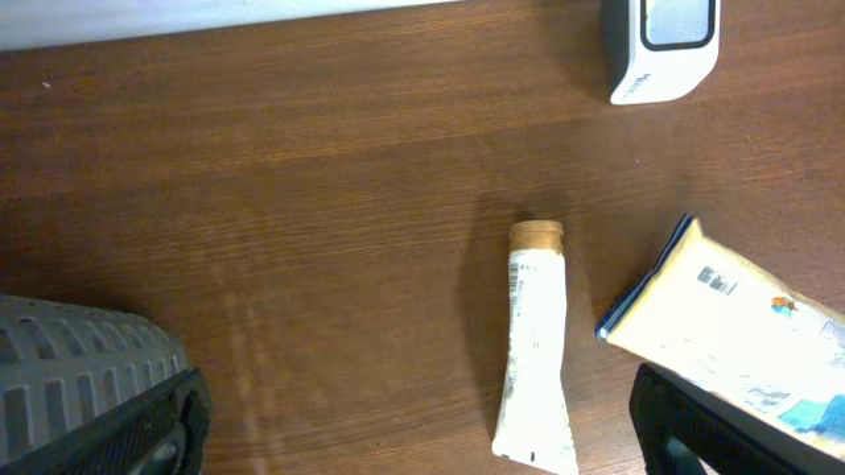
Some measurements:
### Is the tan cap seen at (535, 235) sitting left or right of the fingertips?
right

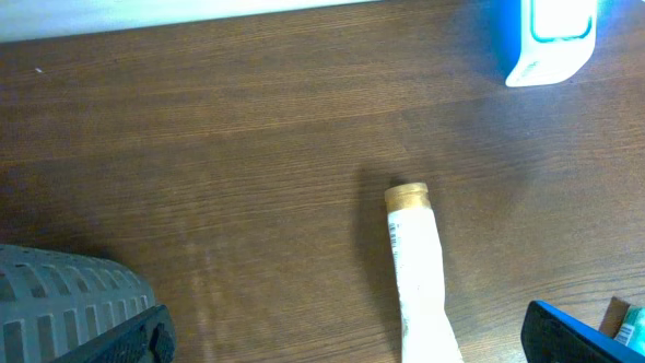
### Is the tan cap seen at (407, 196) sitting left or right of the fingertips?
right

